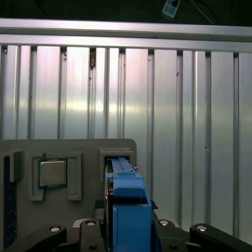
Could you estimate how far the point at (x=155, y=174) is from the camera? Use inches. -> 11.1 in.
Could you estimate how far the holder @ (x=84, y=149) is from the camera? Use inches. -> 10.4 in.
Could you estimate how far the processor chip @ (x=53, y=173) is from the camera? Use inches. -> 9.9 in.
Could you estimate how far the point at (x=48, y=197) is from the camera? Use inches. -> 10.1 in.
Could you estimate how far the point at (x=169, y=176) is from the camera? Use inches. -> 11.2 in.
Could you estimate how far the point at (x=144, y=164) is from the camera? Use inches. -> 11.0 in.
